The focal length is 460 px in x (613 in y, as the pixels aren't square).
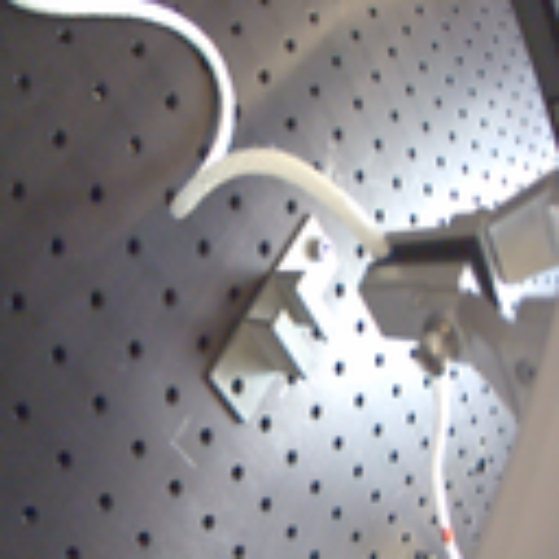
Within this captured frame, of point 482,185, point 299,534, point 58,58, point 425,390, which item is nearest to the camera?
point 58,58

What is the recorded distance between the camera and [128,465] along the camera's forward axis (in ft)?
0.640

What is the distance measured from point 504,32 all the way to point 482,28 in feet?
0.155

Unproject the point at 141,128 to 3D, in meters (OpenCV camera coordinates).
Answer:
(-0.064, -0.052, 0.197)

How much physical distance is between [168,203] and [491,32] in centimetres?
33.4

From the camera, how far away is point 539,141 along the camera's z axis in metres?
0.439

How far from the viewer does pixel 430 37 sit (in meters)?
0.320

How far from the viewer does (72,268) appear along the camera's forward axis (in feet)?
0.591

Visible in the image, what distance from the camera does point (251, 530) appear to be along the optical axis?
0.234m

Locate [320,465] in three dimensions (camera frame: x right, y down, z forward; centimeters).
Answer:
(2.2, 8.0, 26.1)

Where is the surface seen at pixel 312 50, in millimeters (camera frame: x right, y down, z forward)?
(17, -101, 253)

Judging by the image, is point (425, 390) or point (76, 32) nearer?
point (76, 32)

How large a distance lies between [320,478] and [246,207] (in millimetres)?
126

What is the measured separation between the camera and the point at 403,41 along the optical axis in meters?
0.301

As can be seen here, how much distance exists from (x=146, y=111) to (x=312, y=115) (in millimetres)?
97

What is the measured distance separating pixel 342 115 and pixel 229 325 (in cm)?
11.8

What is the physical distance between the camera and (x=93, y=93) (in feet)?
0.603

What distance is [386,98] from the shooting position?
28.9 centimetres

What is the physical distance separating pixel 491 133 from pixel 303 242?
0.758 ft

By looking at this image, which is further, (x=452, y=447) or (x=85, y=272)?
(x=452, y=447)

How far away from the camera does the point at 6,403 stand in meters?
0.164

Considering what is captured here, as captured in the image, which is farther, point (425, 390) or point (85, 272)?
point (425, 390)

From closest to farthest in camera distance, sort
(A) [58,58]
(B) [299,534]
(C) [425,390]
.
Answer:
1. (A) [58,58]
2. (B) [299,534]
3. (C) [425,390]
